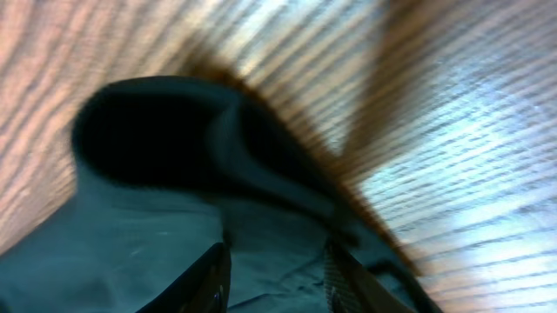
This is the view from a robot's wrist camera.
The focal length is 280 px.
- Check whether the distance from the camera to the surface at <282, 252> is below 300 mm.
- yes
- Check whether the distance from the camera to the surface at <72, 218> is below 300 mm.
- yes
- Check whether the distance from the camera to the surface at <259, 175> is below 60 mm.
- no
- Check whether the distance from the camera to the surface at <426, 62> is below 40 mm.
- no
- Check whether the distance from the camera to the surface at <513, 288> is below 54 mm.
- no
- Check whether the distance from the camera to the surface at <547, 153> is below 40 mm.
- no
